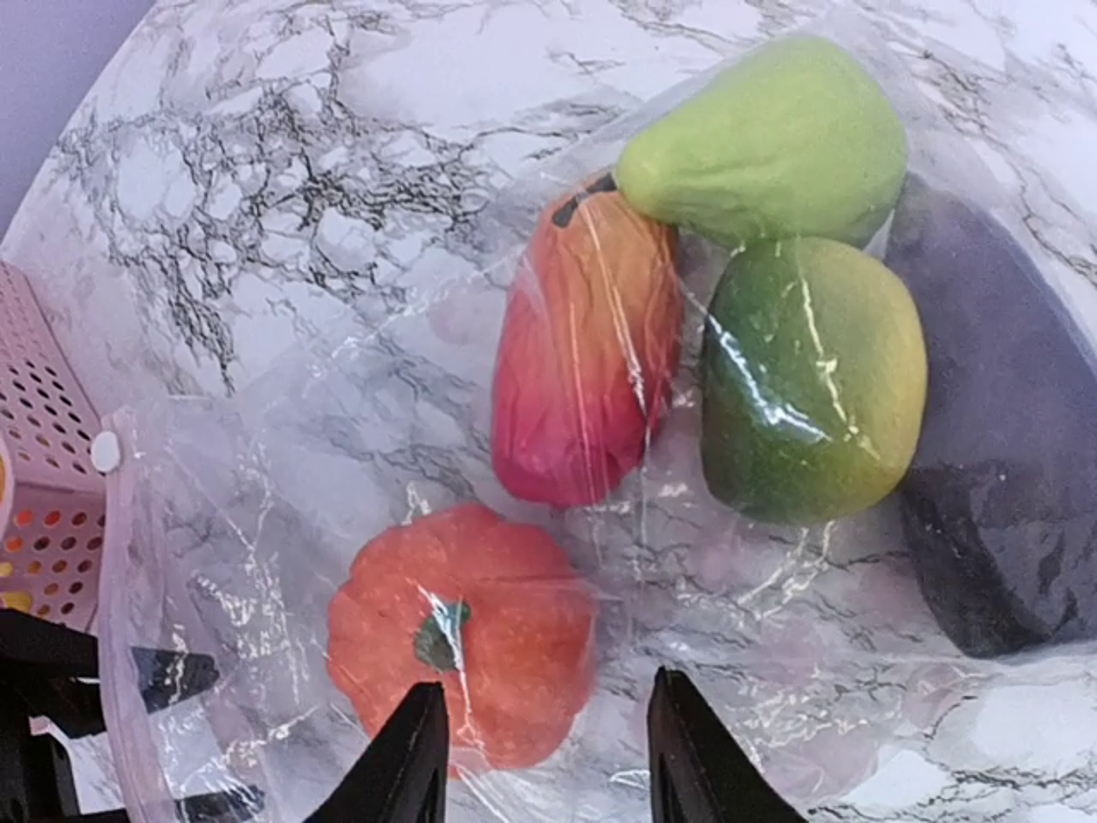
Prompt: If this photo were placed immediately to the left of another photo, would the basket seen at x=55, y=496 be closer to the join than to this photo's outer edge?
Response: No

Prompt: Plotting raw top-origin pixel (x, y) centers on a standard y-up chart, which point sits nearer the chart's bottom, the orange pumpkin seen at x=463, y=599 or the green fruit seen at x=813, y=355?
Response: The green fruit

Prompt: If you traced a finger across the picture starting from its left side, would it hit the green fruit seen at x=813, y=355 after the orange pumpkin?
Response: Yes

Prompt: Hauling the red fruit seen at x=592, y=326 over to the green fruit seen at x=813, y=355, which side of the red fruit seen at x=592, y=326 is the trailing side, right or left?
Response: Left

